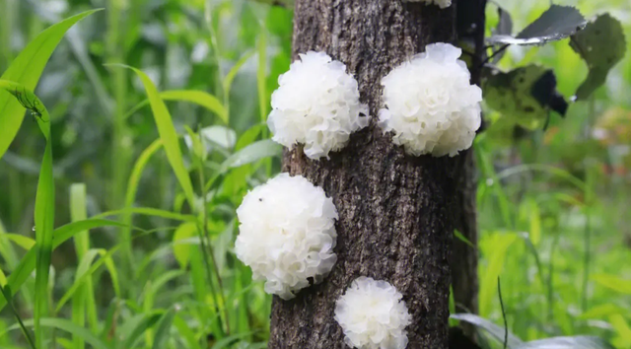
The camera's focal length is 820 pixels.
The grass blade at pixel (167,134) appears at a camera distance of 63.8 centimeters.
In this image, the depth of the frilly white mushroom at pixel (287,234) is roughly 54.4 centimeters.
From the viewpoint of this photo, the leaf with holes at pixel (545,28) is 60.3 centimeters away.
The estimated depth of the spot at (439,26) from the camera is 57.4 centimeters.
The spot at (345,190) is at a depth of 56.4 centimeters.
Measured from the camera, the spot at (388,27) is 56.5 centimeters away.
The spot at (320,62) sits 56.1 centimeters from the camera.
